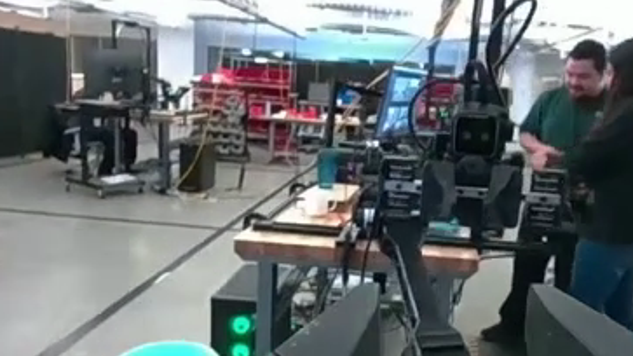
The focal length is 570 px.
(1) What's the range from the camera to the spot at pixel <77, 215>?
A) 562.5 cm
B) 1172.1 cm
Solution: A
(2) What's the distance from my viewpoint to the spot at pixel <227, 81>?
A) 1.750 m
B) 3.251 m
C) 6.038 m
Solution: C
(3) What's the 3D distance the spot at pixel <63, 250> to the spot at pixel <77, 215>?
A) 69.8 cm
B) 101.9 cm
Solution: B
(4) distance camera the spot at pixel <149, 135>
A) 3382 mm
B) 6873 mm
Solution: B
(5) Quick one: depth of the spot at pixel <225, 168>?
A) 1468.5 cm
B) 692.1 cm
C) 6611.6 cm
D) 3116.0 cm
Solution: B
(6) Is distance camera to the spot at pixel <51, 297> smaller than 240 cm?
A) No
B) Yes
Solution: A
